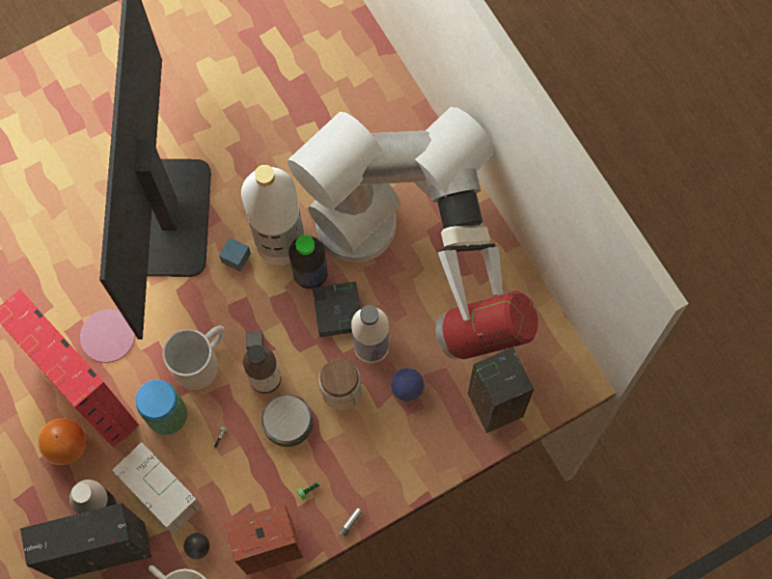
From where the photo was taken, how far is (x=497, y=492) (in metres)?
3.146

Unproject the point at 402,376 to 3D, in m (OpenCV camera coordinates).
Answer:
(0.028, 0.145, 2.343)

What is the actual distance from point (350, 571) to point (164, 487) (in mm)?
922

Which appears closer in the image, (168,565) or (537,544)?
(168,565)

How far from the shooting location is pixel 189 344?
240.6 centimetres

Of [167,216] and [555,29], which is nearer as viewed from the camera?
[167,216]

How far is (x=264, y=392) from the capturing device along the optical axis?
7.816 ft

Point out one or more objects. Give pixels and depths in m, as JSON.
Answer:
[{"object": "block", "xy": [254, 339], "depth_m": 2.394}, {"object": "ball", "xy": [196, 545], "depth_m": 2.273}]

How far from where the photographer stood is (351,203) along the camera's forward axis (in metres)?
2.312

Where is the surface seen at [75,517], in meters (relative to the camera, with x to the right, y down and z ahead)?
(-0.469, 0.345, 2.127)

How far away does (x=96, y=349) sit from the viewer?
2415 mm

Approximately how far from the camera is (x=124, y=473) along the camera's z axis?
227.8 centimetres

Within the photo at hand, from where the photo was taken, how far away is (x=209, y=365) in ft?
7.637

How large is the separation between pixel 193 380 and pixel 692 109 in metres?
1.635

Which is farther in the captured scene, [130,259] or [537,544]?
[537,544]

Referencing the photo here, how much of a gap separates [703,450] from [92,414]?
1552 millimetres

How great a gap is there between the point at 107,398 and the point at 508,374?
0.619 metres

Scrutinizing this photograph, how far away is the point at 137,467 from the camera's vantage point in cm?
228.0
